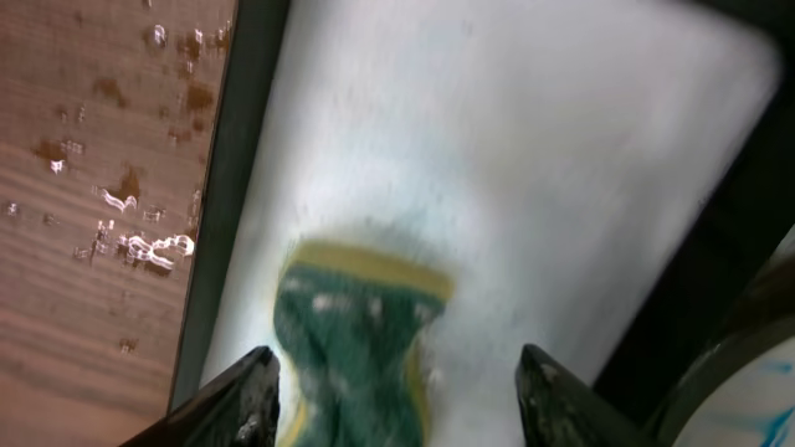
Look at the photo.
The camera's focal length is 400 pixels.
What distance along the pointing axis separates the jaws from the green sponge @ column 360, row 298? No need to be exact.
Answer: ~4 cm
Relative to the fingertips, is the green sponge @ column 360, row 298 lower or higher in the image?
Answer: Higher
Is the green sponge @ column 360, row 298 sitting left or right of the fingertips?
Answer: Left
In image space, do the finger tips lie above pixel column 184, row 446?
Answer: Yes
